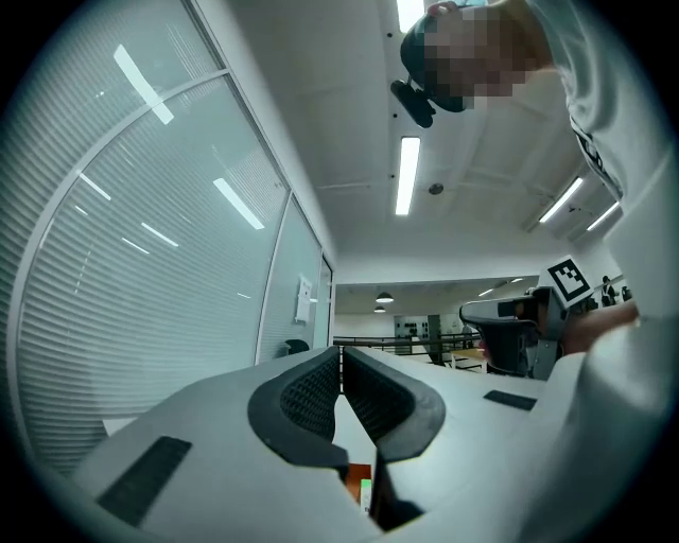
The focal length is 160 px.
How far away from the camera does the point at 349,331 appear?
21.077ft

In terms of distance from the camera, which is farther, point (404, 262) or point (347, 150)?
point (404, 262)

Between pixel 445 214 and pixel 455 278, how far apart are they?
5.506 ft

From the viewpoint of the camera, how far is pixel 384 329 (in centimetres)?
627.6

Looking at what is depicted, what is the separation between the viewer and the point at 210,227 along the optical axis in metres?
0.645

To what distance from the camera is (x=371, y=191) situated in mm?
3046

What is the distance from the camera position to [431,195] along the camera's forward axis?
10.210 feet

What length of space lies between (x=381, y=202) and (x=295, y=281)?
270.7 cm

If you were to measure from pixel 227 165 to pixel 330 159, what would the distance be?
2193 mm

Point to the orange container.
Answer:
(355,480)

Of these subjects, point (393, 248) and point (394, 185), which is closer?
point (394, 185)

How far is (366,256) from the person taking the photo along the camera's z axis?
3.888 m

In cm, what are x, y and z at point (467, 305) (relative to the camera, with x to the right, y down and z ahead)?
(18.9, 5.3, 19.8)

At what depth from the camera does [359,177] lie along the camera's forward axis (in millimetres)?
2762

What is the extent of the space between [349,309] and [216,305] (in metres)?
6.322

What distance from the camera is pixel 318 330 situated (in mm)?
2485

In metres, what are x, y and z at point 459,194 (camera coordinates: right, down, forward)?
(2.741, -1.741, 2.962)
